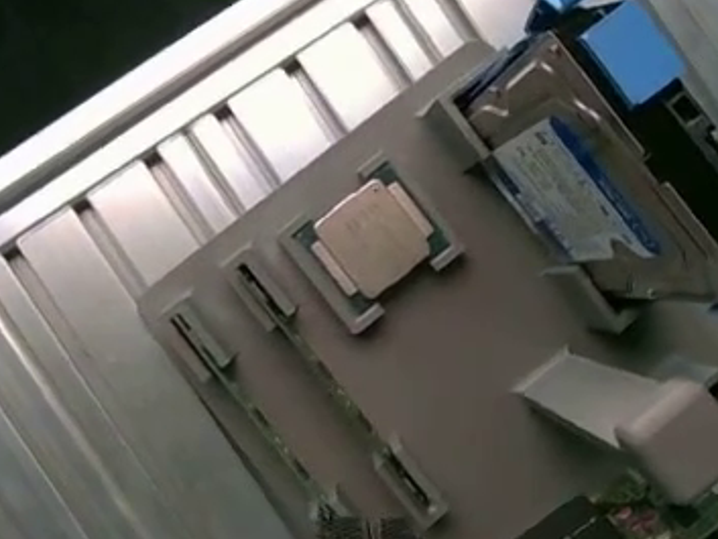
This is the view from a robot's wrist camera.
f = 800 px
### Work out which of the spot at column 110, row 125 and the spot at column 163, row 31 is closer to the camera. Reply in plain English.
The spot at column 110, row 125.

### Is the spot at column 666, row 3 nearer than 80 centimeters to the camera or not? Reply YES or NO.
YES

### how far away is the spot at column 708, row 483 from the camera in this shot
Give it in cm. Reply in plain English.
I'd say 24.3 centimeters.

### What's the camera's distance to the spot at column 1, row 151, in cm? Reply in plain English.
I'd estimate 120.5 centimeters.

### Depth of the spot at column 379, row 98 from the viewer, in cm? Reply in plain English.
The depth is 38.3 centimeters.

